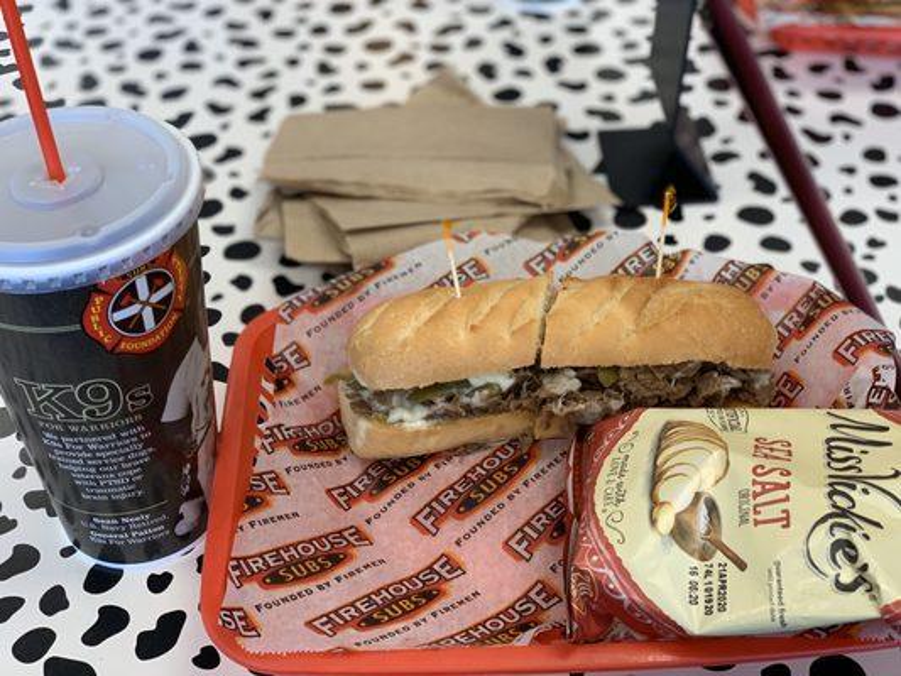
1. distance the bread crust seen at (655, 325) and the sliced steak filling seen at (649, 389)
Report lengths in millimetres.
29
2. Give the depth of the bread crust seen at (655, 325) relative to the camera. Report lengths in millimetres.
661
3. How long is the bread crust seen at (655, 325) in actual size? Report lengths in millimetres.
94
4. longest dimension the sliced steak filling seen at (649, 389)
Report lengths in millimetres.
98
